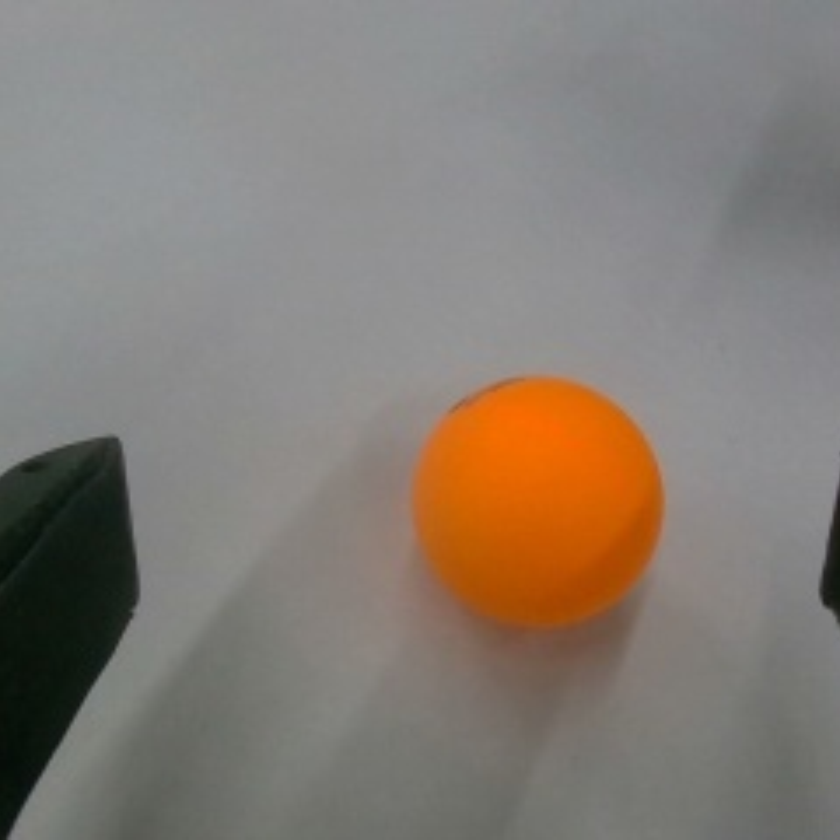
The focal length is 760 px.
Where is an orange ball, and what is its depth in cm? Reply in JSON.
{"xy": [537, 477], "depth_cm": 11.0}
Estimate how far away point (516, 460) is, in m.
0.111
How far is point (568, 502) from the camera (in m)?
0.110
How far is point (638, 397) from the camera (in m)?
0.172
